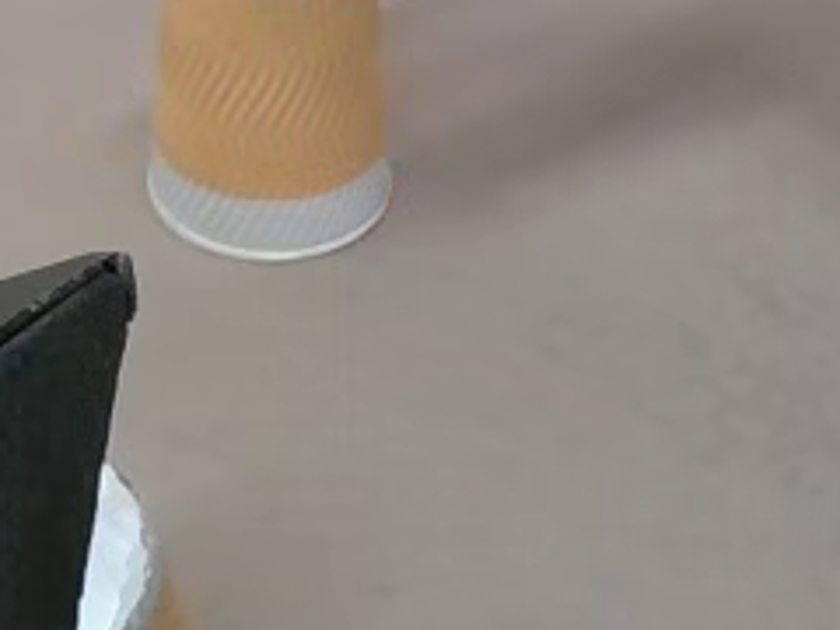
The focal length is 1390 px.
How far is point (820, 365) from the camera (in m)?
0.358
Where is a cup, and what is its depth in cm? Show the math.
Location: (271, 169)
Opposite edges: (159, 70), (379, 70)
Size in the image = 379 - 159 = 220 px
True size ≈ 6.1 cm
Depth = focal length * true size / size in the image = 1390 * 6.1 / 220 = 38.5 cm
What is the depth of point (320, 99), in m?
0.365
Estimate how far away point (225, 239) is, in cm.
37.4
